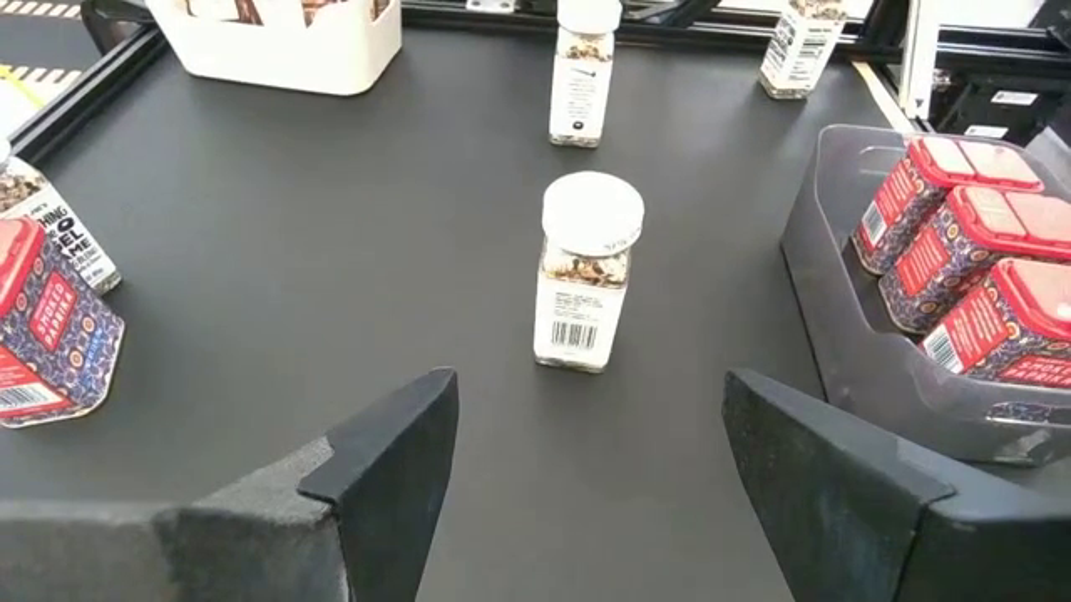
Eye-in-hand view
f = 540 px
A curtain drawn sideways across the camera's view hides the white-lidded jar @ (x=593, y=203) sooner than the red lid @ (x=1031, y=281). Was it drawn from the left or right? left
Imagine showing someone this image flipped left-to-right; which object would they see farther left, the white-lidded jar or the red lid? the red lid
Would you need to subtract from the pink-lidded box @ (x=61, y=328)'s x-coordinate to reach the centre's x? no
